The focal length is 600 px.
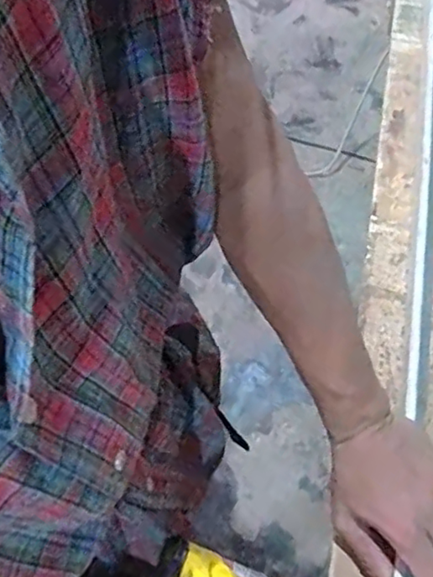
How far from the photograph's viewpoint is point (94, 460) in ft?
1.01

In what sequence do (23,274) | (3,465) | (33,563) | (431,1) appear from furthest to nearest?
(431,1) > (33,563) > (3,465) > (23,274)

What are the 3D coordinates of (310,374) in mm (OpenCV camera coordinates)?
(71, 63, 455)

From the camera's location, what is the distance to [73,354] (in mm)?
287

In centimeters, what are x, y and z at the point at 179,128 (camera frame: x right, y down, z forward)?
(-1.8, -7.9, 29.2)

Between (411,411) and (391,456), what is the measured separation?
0.06 meters

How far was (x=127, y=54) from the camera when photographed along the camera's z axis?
9.81 inches

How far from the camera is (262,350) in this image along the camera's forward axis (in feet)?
4.64

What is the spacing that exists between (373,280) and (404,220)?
78 mm

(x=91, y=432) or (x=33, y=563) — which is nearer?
(x=91, y=432)

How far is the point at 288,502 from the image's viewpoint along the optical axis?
130.1 cm

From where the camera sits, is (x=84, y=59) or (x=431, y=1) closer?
(x=84, y=59)

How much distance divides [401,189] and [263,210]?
0.32 metres

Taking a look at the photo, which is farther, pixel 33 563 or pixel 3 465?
pixel 33 563

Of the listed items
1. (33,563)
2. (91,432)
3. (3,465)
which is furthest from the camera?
(33,563)

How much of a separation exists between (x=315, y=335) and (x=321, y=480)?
98.5 centimetres

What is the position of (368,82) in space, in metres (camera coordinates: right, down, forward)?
(0.453, -0.615, 1.691)

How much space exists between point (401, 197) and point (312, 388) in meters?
0.26

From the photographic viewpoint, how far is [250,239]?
0.39m

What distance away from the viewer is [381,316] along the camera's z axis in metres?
0.58

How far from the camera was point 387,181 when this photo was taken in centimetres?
63.8

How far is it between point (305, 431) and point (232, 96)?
1135 millimetres

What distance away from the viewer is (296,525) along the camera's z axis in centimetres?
128.0
